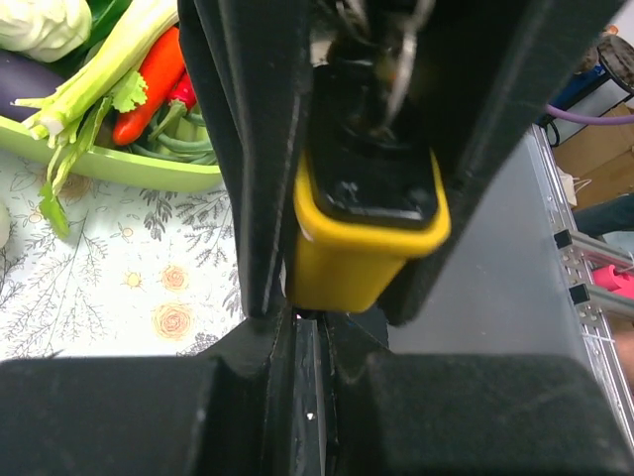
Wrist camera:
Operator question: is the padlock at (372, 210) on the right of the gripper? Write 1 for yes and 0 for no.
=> 1
